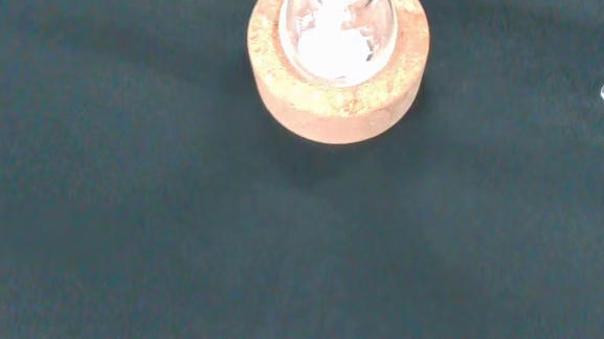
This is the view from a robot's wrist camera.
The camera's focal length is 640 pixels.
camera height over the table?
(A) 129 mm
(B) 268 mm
B
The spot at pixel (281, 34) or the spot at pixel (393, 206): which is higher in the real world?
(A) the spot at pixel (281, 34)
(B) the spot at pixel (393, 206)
A
